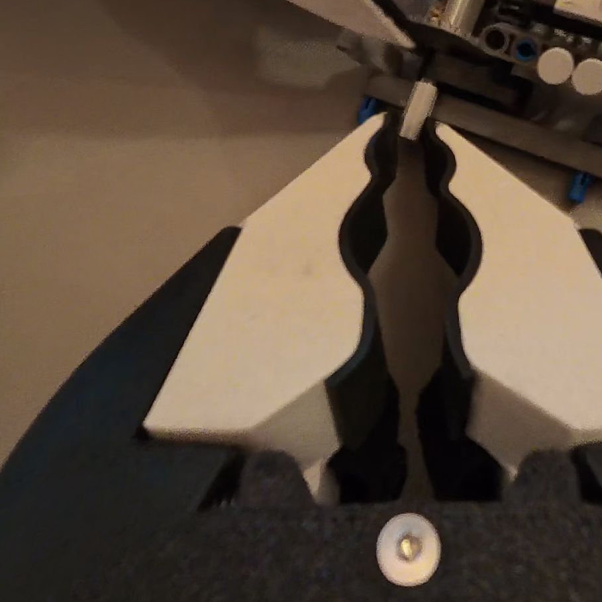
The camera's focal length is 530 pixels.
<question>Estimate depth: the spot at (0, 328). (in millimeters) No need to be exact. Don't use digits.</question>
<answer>one hundred eighty-nine millimetres</answer>
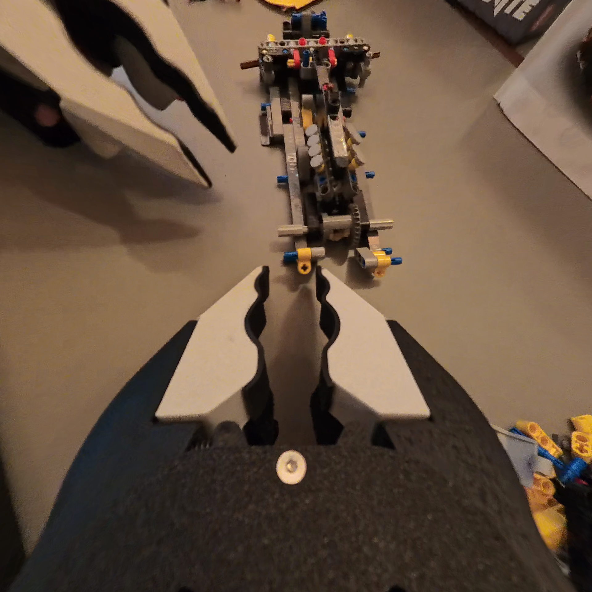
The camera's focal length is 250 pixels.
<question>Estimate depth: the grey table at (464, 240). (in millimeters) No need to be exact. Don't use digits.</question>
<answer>one hundred eighty-nine millimetres</answer>
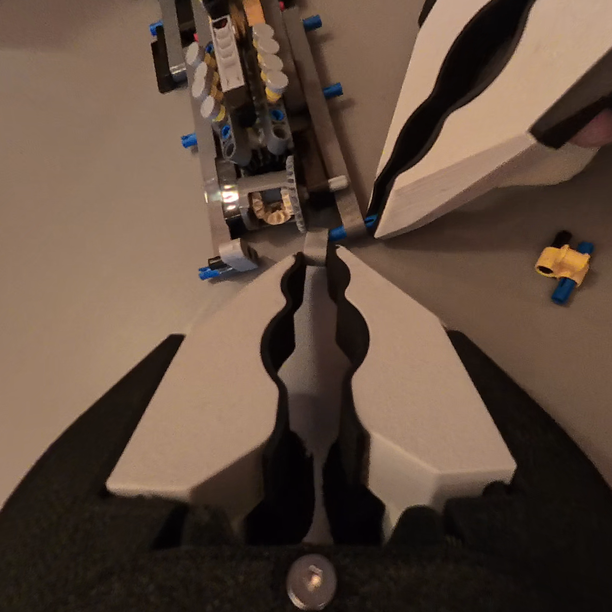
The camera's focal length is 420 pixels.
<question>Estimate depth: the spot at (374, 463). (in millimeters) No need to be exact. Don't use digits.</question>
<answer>seventy millimetres</answer>
